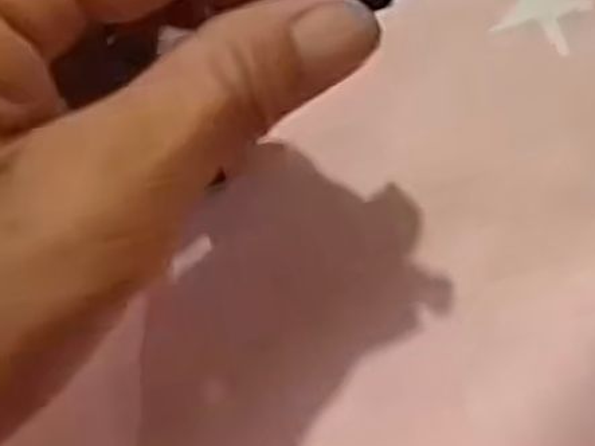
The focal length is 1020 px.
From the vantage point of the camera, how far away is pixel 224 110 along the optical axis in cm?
16.8

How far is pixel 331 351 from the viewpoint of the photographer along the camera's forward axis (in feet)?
0.784

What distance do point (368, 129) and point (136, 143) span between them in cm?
10.2

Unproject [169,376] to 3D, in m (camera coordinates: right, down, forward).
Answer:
(-0.029, 0.035, 0.235)

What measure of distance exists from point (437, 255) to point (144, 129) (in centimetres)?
10.6

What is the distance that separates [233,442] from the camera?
23.4 cm

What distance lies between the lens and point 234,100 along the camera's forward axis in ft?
0.554

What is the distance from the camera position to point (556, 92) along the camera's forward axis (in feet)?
0.844

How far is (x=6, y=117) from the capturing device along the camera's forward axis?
15.1cm

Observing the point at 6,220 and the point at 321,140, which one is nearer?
the point at 6,220

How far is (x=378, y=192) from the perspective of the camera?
0.816 ft

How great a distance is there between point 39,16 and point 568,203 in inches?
5.74

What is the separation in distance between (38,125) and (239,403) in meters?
0.101

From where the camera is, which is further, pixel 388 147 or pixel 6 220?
pixel 388 147

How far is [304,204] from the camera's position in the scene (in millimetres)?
246

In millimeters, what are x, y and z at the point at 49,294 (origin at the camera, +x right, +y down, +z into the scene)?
(-37, 11, 151)

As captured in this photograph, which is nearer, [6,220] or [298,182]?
[6,220]

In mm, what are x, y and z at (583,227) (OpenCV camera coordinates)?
(69, 1, 250)

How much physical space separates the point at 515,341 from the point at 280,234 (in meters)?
0.060

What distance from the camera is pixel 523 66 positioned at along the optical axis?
258 millimetres
